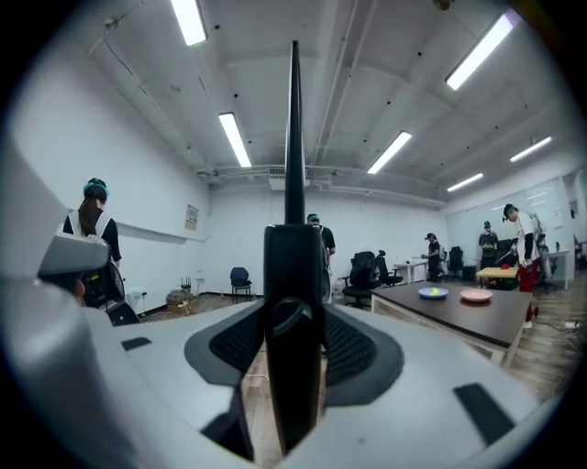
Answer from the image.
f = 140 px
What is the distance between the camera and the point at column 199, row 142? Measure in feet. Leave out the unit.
7.0
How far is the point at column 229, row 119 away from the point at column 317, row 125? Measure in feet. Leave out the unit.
4.9
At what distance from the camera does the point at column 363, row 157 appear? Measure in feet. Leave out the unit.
9.9
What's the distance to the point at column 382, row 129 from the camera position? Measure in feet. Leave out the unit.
7.0
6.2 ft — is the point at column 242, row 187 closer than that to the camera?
no
